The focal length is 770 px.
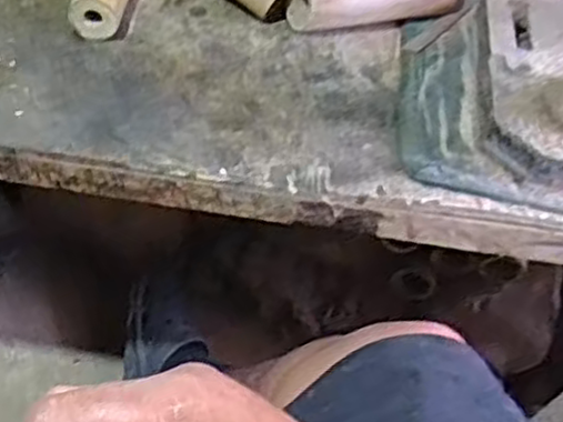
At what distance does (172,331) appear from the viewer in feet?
3.447

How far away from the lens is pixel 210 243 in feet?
3.817

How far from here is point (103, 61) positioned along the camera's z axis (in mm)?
769

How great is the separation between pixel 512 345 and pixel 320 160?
464 mm

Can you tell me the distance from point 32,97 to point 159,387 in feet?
1.835

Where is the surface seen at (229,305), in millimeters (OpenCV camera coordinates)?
(-83, 145, 1184)

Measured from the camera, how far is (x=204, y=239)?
3.815 feet

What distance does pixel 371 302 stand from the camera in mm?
1116

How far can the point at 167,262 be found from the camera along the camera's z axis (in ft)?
3.886

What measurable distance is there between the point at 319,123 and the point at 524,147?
17.2 cm

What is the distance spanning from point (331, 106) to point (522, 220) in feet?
0.650

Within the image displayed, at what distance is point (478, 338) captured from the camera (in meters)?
1.069

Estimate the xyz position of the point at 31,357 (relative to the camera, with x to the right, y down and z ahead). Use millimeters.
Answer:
(-369, 218, 1091)

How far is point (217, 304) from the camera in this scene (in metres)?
1.189

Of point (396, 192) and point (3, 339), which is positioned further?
point (3, 339)

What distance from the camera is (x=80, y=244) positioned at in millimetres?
1190

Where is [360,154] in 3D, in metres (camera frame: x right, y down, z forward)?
(0.065, -0.050, 0.745)

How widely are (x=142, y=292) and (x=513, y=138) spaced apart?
21.30 inches

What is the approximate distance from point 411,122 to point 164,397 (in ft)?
1.997
